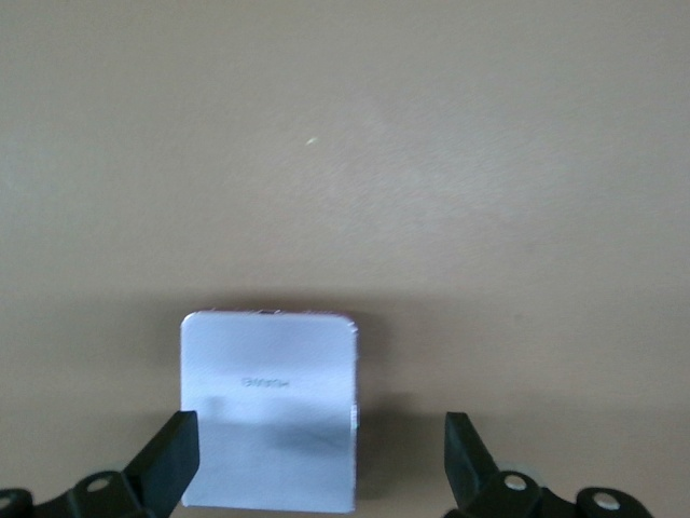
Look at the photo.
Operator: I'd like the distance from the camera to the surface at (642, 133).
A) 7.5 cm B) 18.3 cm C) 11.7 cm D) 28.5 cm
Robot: B) 18.3 cm
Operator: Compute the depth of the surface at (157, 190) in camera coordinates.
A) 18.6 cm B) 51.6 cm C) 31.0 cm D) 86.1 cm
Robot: A) 18.6 cm
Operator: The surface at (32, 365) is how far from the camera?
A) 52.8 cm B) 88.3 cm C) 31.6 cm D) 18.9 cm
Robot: D) 18.9 cm
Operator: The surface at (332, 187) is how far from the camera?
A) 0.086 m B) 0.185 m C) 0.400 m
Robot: B) 0.185 m
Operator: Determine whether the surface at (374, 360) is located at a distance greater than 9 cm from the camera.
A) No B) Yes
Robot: B) Yes
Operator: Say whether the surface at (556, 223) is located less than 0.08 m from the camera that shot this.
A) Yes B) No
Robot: B) No
